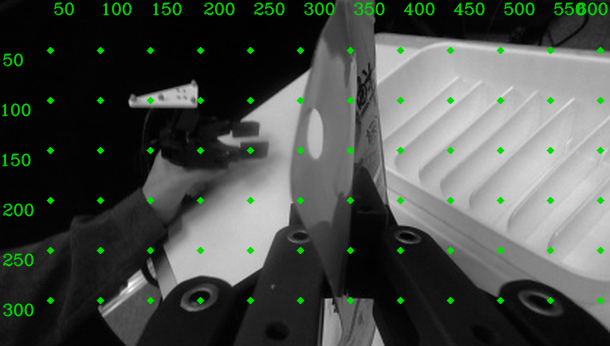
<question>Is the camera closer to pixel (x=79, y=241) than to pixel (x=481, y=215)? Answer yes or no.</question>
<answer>No.</answer>
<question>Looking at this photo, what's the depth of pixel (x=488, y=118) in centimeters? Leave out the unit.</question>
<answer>28.0</answer>
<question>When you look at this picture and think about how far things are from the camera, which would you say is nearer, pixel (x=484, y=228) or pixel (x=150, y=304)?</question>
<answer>pixel (x=484, y=228)</answer>
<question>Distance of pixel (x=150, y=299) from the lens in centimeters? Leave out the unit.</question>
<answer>123.0</answer>
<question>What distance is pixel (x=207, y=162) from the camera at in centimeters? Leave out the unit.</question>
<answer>39.0</answer>
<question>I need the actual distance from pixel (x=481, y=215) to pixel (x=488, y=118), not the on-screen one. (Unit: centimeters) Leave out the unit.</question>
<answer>9.3</answer>
